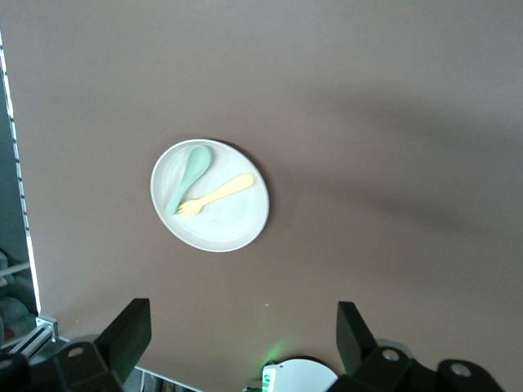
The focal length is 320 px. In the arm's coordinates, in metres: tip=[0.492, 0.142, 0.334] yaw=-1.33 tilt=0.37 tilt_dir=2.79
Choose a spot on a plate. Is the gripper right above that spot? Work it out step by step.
Plate: at (221, 224)
Spot straight below the gripper: (304, 155)
Gap right in the image: about -0.141 m
Gap up in the image: about -0.130 m
Image right, in the arm's axes = (cos(yaw), sin(yaw)) = (cos(-1.33), sin(-1.33)) = (0.238, -0.971)
Image up, in the arm's axes = (-sin(yaw), cos(yaw)) = (0.971, 0.238)
Move = gap right * image right + gap up * image up = -0.141 * (0.238, -0.971) + (-0.130) * (0.971, 0.238) = (-0.160, 0.106) m
New position = tip + move = (0.492, 0.142) + (-0.160, 0.106) = (0.332, 0.248) m
Length of the move = sqrt((-0.160)^2 + 0.106^2) = 0.192 m
Lined up (within 0.02 m)? 0.192 >= 0.02, so no
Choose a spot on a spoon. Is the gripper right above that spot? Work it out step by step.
Spoon: at (187, 175)
Spot straight below the gripper: (304, 155)
Gap right in the image: about -0.185 m
Gap up in the image: about -0.037 m
Image right, in the arm's axes = (cos(yaw), sin(yaw)) = (cos(-1.33), sin(-1.33)) = (0.238, -0.971)
Image up, in the arm's axes = (-sin(yaw), cos(yaw)) = (0.971, 0.238)
Move = gap right * image right + gap up * image up = -0.185 * (0.238, -0.971) + (-0.037) * (0.971, 0.238) = (-0.080, 0.171) m
New position = tip + move = (0.492, 0.142) + (-0.080, 0.171) = (0.412, 0.313) m
Length of the move = sqrt((-0.080)^2 + 0.171^2) = 0.189 m
Lined up (within 0.02 m)? 0.189 >= 0.02, so no
